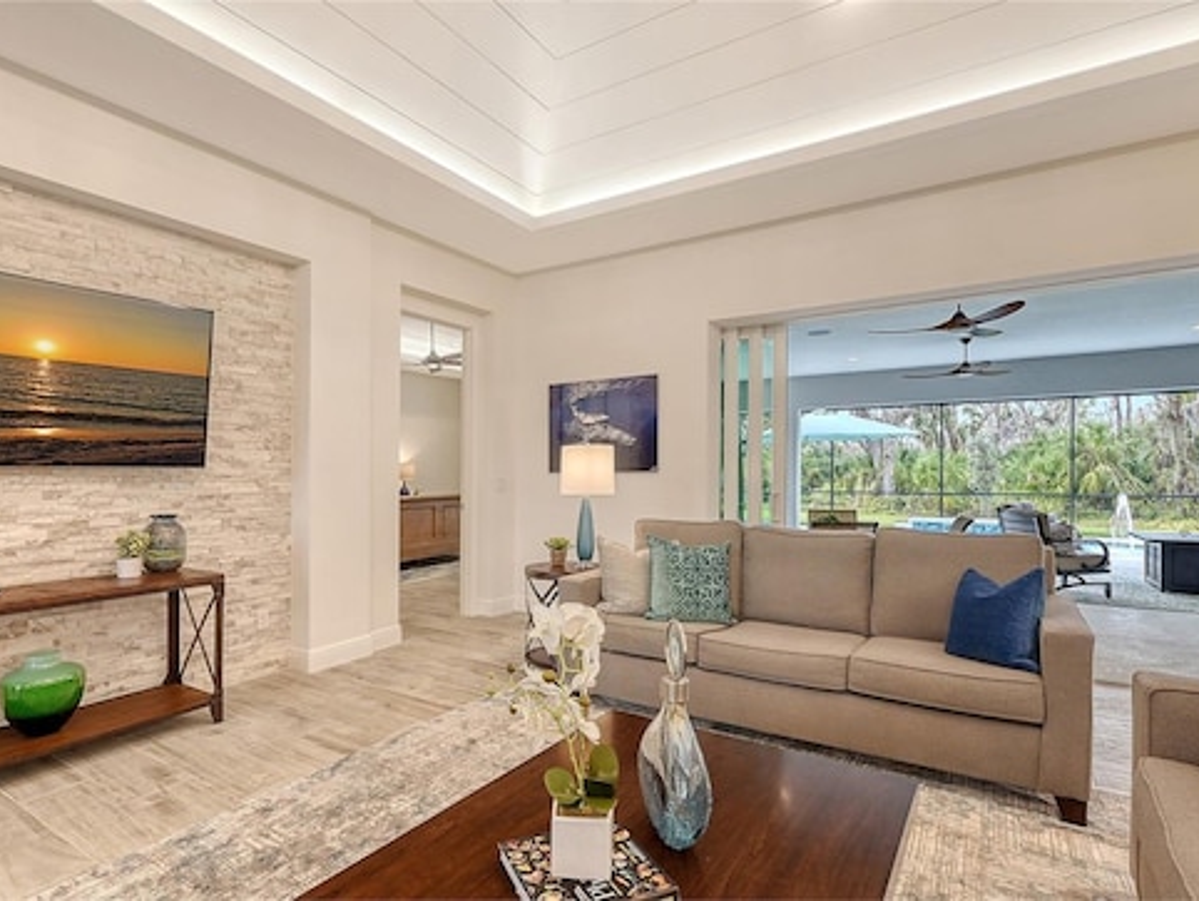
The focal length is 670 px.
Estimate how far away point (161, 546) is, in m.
3.32
